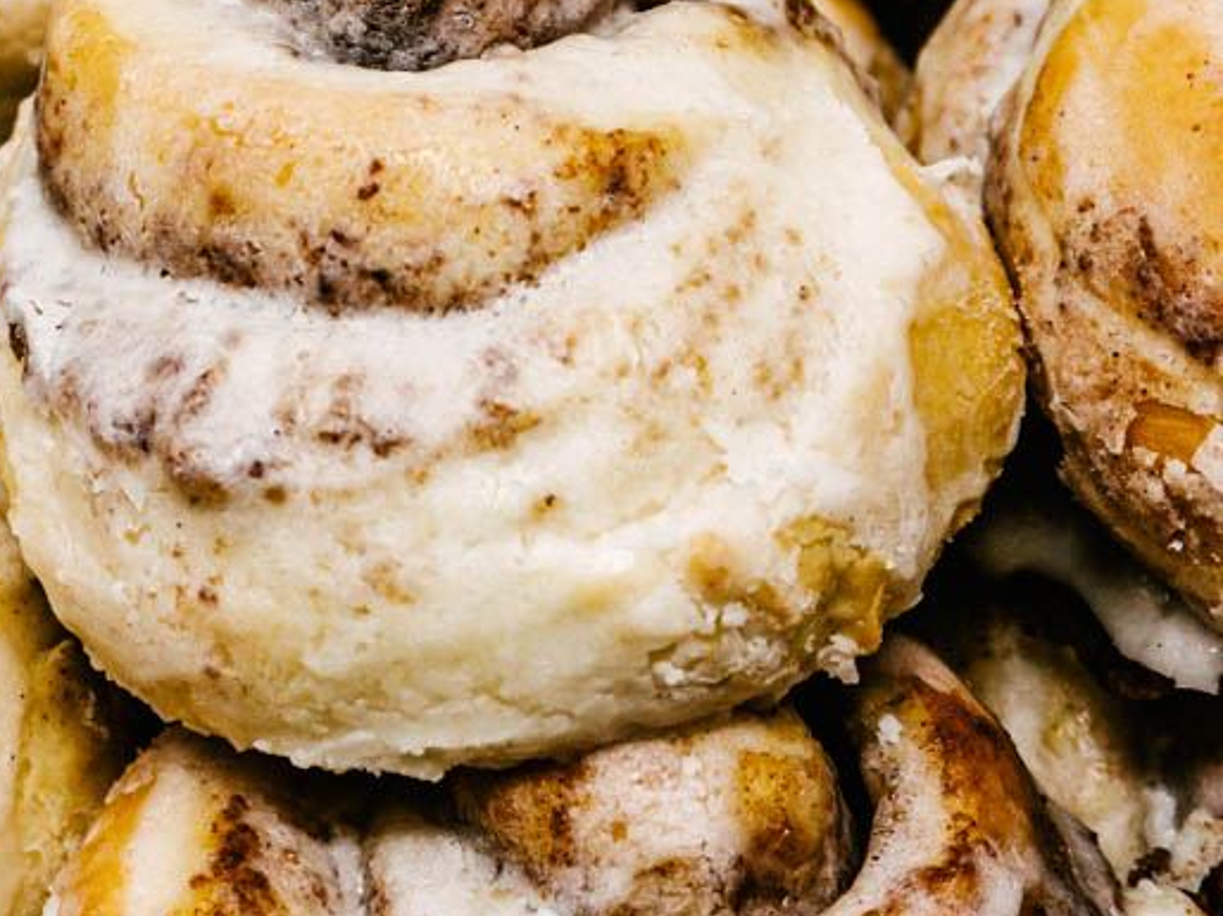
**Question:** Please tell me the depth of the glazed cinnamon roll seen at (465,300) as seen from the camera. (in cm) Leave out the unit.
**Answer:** 34.3

